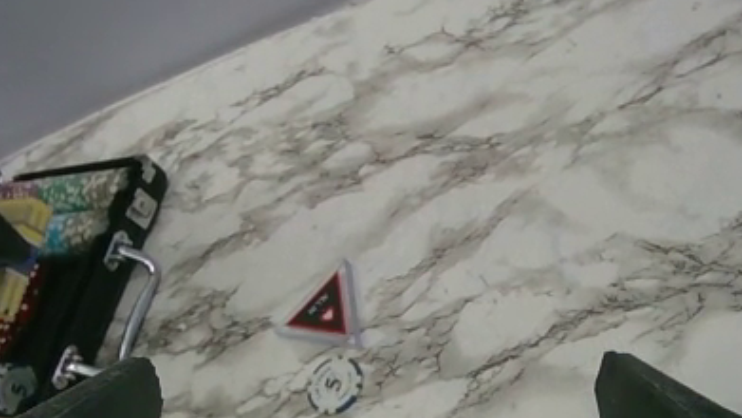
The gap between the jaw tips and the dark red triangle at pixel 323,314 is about 36.4 centimeters.
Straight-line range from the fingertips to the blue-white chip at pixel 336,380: 34.5 centimeters.
